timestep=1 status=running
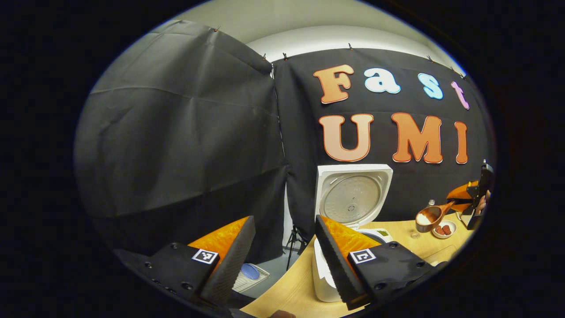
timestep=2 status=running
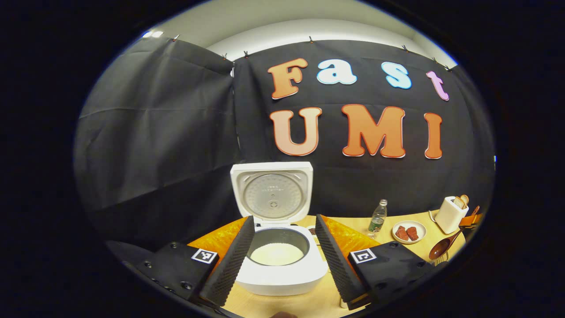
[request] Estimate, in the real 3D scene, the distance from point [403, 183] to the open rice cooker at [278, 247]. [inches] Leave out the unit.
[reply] 29.0
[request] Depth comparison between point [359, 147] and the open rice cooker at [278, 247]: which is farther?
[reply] point [359, 147]
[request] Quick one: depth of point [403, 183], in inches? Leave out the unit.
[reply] 22.4
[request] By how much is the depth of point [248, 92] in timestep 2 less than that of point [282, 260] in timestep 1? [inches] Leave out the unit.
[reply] 8.9
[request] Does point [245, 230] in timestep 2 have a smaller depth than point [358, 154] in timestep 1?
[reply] yes
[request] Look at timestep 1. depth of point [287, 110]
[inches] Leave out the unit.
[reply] 38.7
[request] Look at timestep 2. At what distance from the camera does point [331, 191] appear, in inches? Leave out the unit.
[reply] 30.6
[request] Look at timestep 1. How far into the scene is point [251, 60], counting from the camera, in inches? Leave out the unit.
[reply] 28.4
